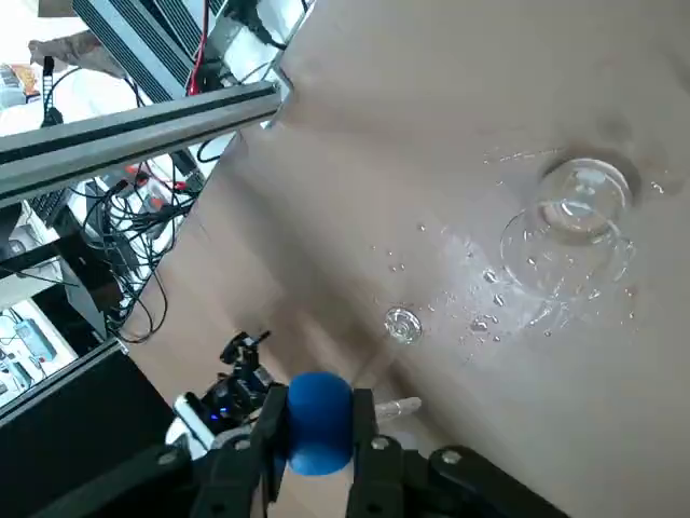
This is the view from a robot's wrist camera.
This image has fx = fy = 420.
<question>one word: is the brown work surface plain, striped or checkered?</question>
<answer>Plain</answer>
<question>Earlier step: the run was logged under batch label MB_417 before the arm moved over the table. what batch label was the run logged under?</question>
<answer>It was logged under MB_417.</answer>
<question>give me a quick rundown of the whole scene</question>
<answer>The gripper is at the bottom of the view with a rounded blue object between its jaws, over a plain brown surface. Clear glass-like pieces and what look like droplets or small fragments are scattered on the right. On the left there's a metal frame rail, a tangle of black cables and assorted equipment.</answer>
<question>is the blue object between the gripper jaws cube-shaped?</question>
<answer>No, it's rounded.</answer>
